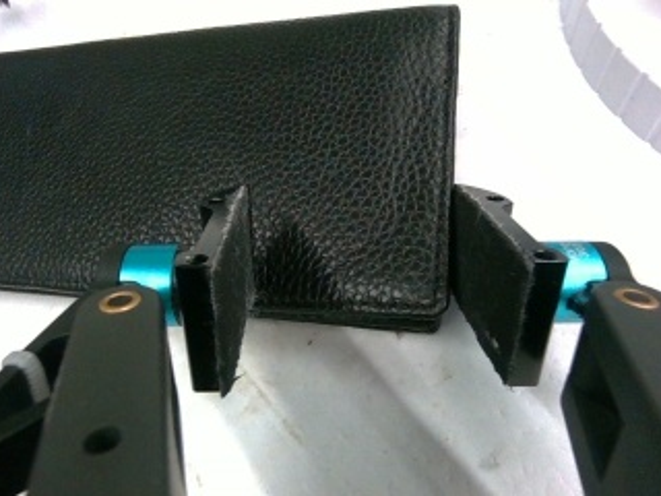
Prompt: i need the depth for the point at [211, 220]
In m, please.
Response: about 0.08 m

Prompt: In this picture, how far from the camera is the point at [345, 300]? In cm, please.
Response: about 9 cm

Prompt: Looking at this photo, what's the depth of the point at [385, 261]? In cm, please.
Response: about 10 cm

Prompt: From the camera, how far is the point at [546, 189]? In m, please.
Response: about 0.12 m

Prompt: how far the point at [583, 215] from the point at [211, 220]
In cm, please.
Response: about 9 cm

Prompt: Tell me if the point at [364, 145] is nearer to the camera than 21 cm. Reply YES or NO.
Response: YES

